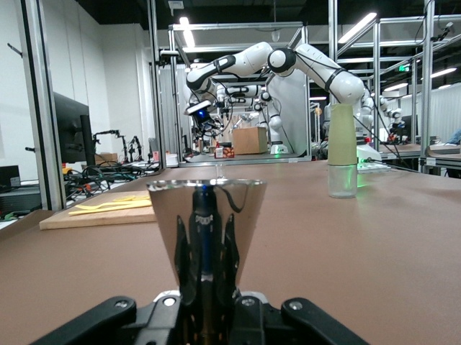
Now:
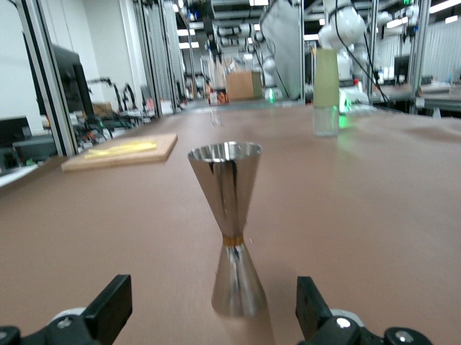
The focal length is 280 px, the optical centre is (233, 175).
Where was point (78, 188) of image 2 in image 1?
[48, 254]
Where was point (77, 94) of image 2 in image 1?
[81, 144]
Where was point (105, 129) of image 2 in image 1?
[104, 181]
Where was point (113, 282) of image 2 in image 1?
on the gripper
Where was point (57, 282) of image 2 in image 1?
out of view
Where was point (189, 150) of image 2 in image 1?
hidden
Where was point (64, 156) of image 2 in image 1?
[49, 210]
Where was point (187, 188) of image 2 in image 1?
hidden
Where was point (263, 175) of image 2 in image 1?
[276, 247]
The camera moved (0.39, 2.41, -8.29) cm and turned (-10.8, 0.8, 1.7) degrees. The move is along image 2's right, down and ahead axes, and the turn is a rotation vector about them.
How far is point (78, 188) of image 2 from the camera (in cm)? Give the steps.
Match in image 1: (48, 254)
Lens distortion: small
Corrected for the turn = (48, 254) rotated by (10.8, -0.8, -1.7) degrees = (51, 205)
Disparity in x = 51 - 78 = -27 px
Pixels from centre = 51 - 233 = -182 px
Depth = (focal length * move right - pixels from centre * move ahead) / disparity = (280 * 0.39 - (-182) * (-8.29)) / (-27) = (109.2 - 1508.78) / (-27) = -1399.58 / (-27) = 51.8 cm
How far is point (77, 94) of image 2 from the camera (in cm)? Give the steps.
Match in image 1: (81, 144)
Lens distortion: small
Corrected for the turn = (81, 144) rotated by (10.8, -0.8, -1.7) degrees = (68, 93)
Disparity in x = 68 - 77 = -9 px, too small to triangulate
Depth: about 142.6 cm
